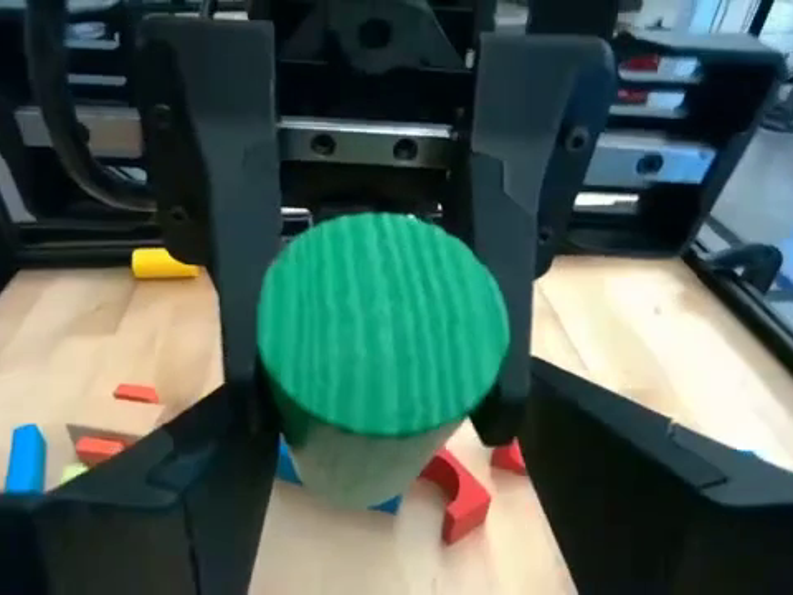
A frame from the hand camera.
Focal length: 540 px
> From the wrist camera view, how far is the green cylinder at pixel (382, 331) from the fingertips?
~46 mm
